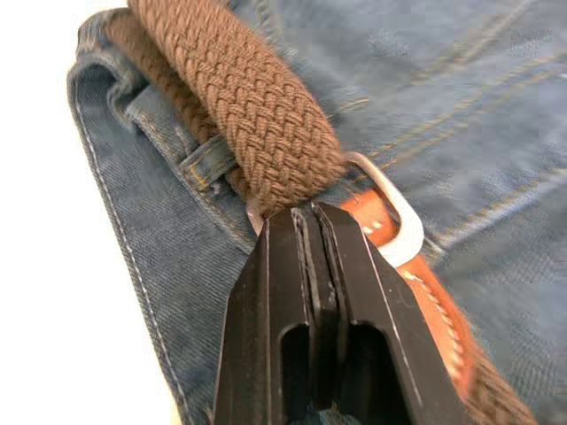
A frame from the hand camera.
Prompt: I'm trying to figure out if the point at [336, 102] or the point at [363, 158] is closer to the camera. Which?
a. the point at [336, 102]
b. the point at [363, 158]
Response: b

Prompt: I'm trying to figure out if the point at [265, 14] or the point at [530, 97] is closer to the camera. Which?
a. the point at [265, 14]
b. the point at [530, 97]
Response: b

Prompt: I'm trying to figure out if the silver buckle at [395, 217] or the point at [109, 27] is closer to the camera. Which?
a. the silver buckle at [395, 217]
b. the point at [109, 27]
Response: a

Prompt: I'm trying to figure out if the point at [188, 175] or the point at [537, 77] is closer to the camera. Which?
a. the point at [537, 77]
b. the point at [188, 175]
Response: b

